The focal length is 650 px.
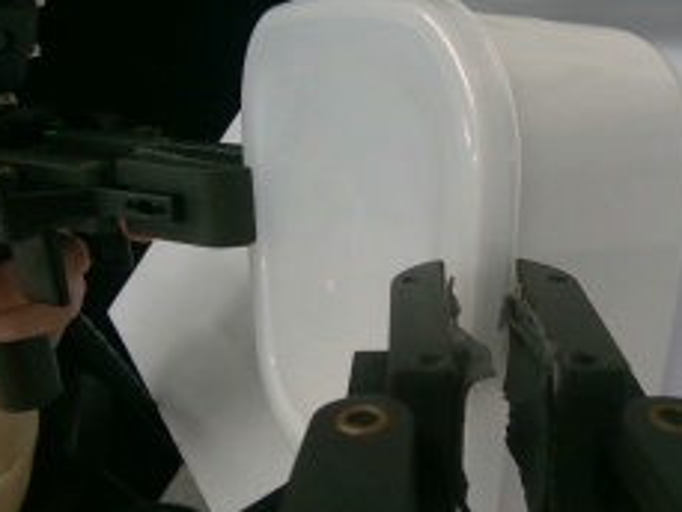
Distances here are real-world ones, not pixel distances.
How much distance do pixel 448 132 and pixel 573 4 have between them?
198 millimetres

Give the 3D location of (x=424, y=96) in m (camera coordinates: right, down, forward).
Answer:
(0.016, -0.029, 0.119)

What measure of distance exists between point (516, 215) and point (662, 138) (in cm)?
6.3

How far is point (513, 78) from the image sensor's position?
12.0cm

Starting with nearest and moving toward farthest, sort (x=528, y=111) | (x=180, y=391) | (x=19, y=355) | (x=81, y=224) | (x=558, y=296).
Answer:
(x=558, y=296), (x=528, y=111), (x=81, y=224), (x=19, y=355), (x=180, y=391)

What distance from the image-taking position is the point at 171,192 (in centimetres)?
19.5

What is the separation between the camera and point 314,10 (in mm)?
166

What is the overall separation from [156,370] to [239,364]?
9.0 cm

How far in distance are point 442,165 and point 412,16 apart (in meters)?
0.029

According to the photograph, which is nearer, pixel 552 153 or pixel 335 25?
pixel 552 153

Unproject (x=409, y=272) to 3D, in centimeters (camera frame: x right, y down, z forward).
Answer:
(1.2, 0.3, 10.7)

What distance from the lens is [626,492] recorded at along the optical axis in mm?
64

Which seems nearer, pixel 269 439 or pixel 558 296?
pixel 558 296

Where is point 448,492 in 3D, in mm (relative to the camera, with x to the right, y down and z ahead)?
(13, 28, 75)

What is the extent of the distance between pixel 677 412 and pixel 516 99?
2.69 inches

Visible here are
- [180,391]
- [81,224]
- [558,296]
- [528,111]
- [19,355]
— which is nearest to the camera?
[558,296]

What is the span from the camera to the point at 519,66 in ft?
0.405

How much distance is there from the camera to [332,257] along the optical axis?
7.06 inches

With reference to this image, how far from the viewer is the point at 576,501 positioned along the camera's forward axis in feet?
0.236

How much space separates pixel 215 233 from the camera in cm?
19.5

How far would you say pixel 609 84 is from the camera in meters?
0.135

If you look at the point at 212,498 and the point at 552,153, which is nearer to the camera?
the point at 552,153

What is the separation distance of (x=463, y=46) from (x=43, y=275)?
0.507ft
